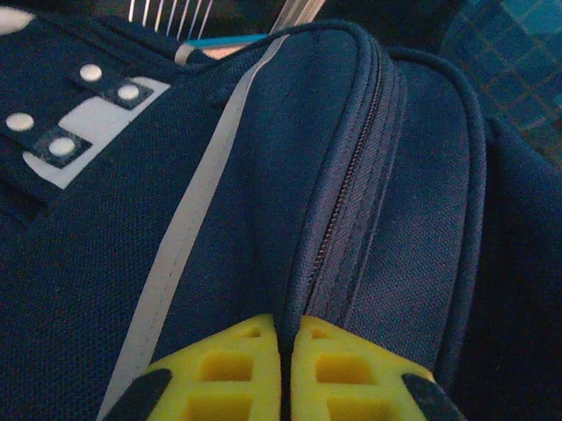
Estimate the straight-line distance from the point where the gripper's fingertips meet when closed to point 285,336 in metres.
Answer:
0.017

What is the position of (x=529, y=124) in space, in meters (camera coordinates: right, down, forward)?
(0.322, -0.110, 0.437)

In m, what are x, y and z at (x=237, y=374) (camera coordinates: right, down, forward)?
(-0.009, 0.035, 0.072)

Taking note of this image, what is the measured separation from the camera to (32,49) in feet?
0.858

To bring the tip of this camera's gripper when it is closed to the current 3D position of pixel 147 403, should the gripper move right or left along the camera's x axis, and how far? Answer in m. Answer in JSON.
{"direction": "left", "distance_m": 0.023}

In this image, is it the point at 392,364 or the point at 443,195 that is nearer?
the point at 392,364

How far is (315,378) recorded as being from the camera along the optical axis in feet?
0.202

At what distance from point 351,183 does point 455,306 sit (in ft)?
0.161

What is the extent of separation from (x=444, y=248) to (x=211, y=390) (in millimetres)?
76

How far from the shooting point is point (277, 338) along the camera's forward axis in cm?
7.8

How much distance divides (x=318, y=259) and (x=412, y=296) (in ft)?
0.110

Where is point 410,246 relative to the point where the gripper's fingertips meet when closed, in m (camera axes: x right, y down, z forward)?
(0.036, -0.024, 0.005)

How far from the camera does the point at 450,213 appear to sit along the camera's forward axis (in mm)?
103

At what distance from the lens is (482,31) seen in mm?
429

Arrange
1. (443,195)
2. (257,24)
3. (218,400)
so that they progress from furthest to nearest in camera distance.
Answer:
(257,24), (443,195), (218,400)

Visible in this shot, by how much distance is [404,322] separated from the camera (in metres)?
0.093

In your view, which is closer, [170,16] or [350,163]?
[350,163]

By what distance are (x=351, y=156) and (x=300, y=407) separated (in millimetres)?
58

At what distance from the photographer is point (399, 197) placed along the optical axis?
0.103 metres

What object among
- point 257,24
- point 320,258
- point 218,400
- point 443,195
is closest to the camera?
point 218,400

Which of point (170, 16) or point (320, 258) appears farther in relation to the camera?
point (170, 16)

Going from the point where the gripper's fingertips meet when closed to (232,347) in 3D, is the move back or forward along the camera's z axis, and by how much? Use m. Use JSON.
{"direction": "back", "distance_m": 0.021}

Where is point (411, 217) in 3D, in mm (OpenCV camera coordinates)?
(39, 2, 101)

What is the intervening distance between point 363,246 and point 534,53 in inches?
18.34

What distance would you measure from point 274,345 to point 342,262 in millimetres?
27

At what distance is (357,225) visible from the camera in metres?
0.090

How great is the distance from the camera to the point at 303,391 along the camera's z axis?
0.189 feet
